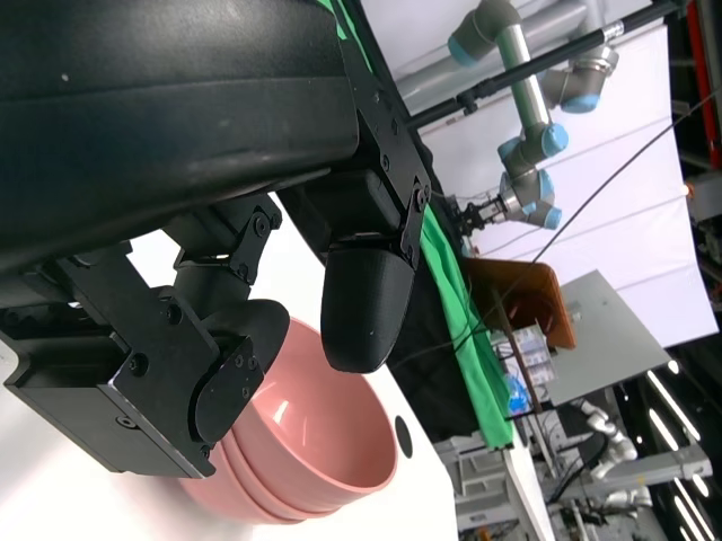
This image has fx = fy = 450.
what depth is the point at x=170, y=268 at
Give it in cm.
Roughly 32.1 cm from the viewpoint.
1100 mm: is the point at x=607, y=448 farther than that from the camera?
Yes
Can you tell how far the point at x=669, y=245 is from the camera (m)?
It's 2.302 m away.
